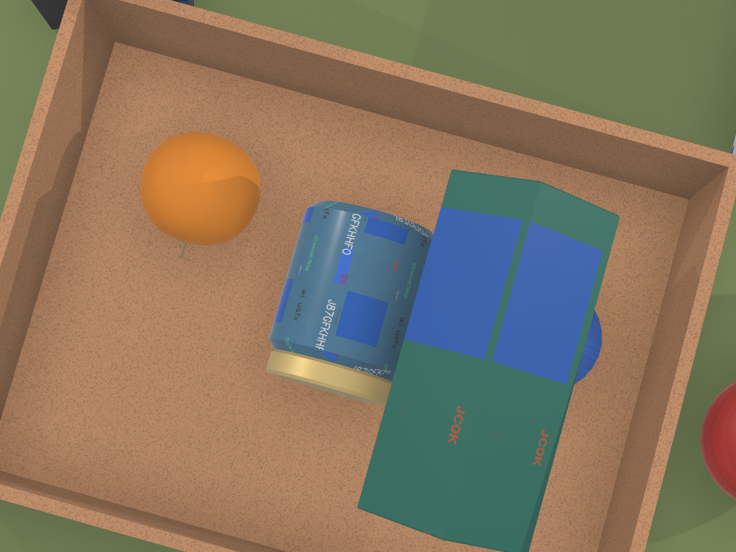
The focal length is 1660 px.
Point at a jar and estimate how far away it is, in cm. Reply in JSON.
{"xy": [348, 300], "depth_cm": 96.9}
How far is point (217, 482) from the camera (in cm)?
104.2
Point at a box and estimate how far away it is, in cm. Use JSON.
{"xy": [489, 361], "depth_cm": 90.5}
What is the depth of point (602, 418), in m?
1.05
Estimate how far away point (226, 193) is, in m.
0.99
